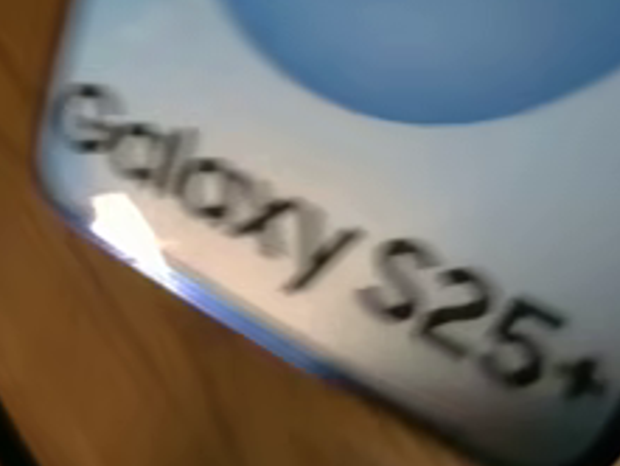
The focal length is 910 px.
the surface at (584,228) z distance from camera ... 8.6 centimeters.
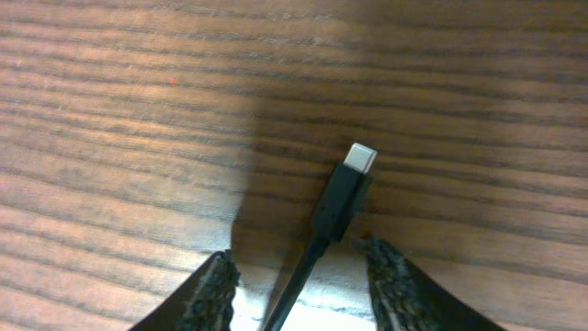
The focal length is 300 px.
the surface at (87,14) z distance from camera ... 9.9 centimeters.
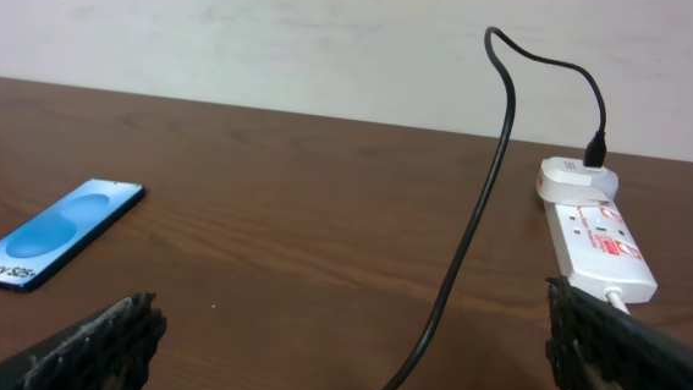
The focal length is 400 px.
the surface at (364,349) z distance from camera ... 28.2 centimeters.
